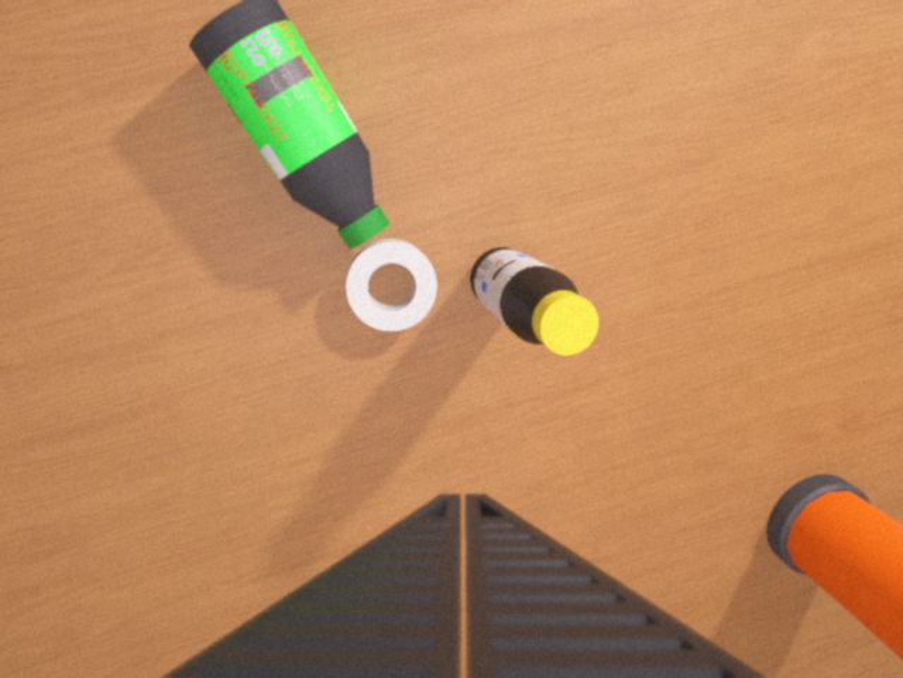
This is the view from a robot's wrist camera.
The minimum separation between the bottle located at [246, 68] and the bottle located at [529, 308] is 2.6 inches.
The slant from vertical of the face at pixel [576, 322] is 90°.
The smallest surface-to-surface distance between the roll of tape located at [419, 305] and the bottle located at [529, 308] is 1.0 inches.
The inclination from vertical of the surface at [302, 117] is 81°.
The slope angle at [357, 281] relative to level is 0°.
